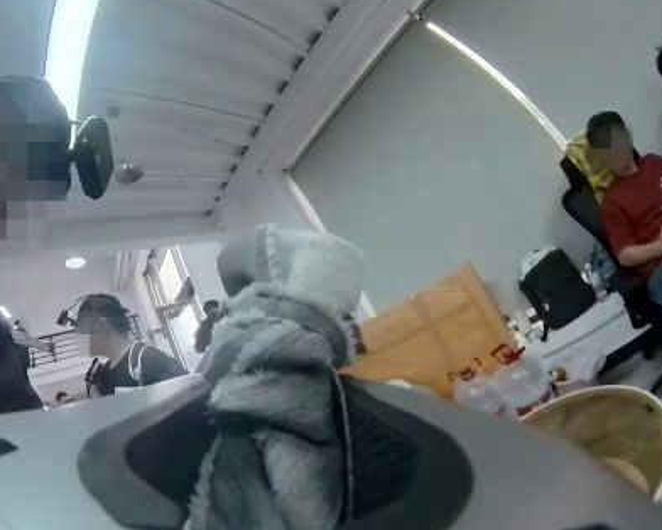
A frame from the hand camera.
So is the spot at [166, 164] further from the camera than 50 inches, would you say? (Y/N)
Y
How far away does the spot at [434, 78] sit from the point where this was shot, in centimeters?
Close to 147.0 centimeters.
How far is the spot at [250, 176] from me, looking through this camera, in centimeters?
Maybe 212.1 centimeters.
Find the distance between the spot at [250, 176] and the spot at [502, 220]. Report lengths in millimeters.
roughly 1943 millimeters
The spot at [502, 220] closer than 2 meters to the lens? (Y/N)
Y
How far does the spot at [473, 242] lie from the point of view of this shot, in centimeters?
Roughly 155.5 centimeters from the viewpoint.
